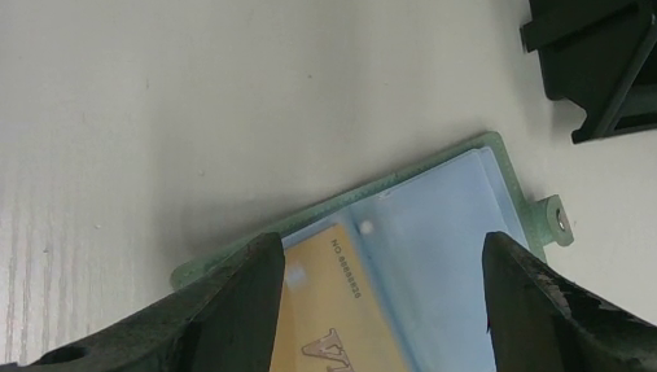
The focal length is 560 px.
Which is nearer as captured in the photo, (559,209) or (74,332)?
(74,332)

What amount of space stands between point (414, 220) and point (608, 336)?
159 mm

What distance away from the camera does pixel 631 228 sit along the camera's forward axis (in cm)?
28.3

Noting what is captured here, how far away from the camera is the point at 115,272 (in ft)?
0.683

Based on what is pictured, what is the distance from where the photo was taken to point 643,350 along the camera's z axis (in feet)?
0.227

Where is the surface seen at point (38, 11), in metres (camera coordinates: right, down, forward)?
(-0.102, -0.062, 0.209)

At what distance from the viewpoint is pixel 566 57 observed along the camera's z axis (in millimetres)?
248

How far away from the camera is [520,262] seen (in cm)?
11.2

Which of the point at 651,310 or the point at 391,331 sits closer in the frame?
the point at 391,331

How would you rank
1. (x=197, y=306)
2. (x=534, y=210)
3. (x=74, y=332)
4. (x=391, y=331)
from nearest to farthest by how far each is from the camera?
(x=197, y=306) < (x=74, y=332) < (x=391, y=331) < (x=534, y=210)

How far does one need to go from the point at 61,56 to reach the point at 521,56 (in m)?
0.202

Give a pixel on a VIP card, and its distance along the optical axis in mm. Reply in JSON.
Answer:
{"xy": [344, 362], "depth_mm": 215}

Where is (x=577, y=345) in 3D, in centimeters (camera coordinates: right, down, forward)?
(3.5, 2.2, 7.5)

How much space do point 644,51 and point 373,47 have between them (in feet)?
0.366

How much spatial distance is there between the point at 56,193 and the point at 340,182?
104 millimetres

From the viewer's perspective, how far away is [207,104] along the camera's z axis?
0.733 feet

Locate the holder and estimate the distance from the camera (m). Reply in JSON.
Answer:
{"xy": [439, 245], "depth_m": 0.238}

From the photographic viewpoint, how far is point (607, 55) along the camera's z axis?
0.724ft

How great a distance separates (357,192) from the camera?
0.236 meters
